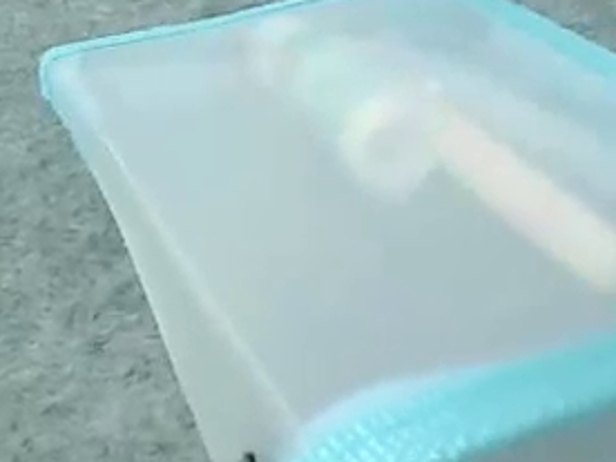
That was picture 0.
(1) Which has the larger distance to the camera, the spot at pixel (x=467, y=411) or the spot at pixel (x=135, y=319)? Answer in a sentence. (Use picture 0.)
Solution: That would be the spot at pixel (x=135, y=319).
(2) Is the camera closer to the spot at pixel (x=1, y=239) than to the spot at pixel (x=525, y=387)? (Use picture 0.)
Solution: No
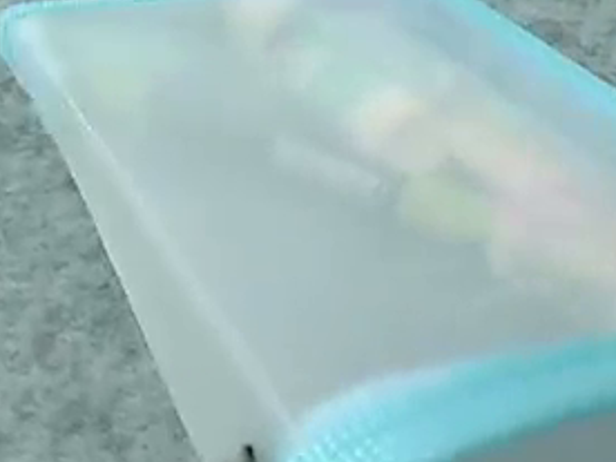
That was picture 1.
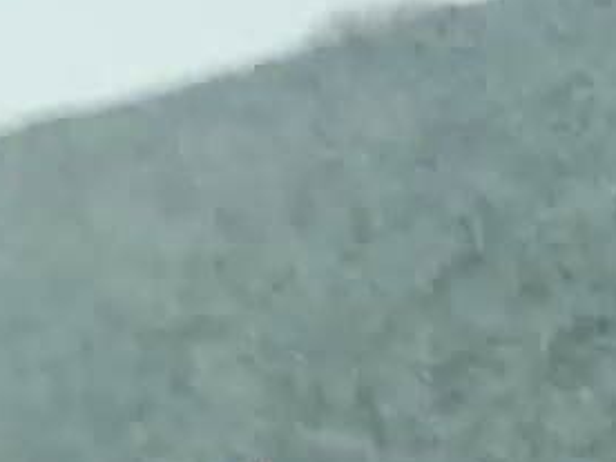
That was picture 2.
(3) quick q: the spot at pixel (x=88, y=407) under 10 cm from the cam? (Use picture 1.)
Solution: No
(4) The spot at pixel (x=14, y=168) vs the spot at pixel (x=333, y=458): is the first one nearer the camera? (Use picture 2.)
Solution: No
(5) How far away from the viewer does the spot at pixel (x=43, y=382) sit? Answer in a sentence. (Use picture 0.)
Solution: The depth is 24.5 cm.
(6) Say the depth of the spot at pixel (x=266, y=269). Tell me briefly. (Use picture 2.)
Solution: Estimated at 35.8 cm.
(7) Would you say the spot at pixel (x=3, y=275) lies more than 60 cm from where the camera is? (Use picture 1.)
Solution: No
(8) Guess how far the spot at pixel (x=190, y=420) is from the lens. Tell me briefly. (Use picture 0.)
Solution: Maybe 23.0 cm.
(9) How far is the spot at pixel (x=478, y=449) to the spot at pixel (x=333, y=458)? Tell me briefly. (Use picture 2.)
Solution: ~4.2 cm
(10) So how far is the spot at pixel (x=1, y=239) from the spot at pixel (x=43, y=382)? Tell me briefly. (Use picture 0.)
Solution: Close to 5.1 cm.
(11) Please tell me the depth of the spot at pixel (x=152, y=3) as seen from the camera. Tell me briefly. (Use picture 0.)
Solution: Maybe 33.5 cm.
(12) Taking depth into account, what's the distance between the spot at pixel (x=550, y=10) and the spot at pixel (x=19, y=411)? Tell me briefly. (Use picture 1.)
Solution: Roughly 18.5 cm in a straight line.
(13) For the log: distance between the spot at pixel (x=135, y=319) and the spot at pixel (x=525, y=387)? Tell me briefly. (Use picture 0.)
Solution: Looks like 14.8 cm.
